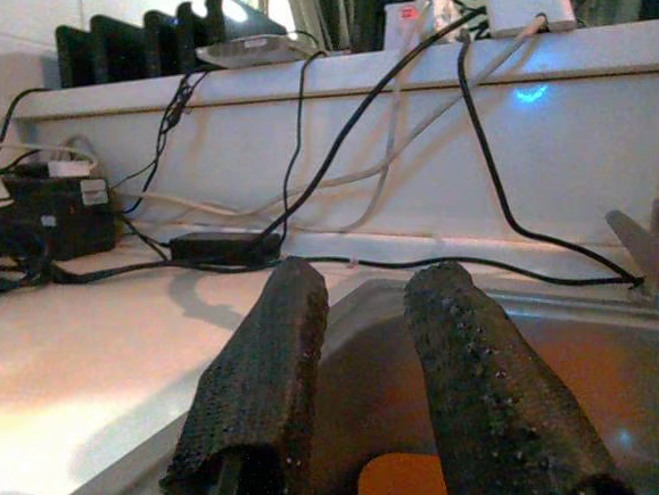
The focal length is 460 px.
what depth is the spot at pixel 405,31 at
About 20.5 inches.

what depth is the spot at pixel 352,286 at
About 18.5 inches.

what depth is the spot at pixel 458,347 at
About 2.9 inches.

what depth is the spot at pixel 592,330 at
About 14.7 inches.

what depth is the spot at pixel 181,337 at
About 14.1 inches.

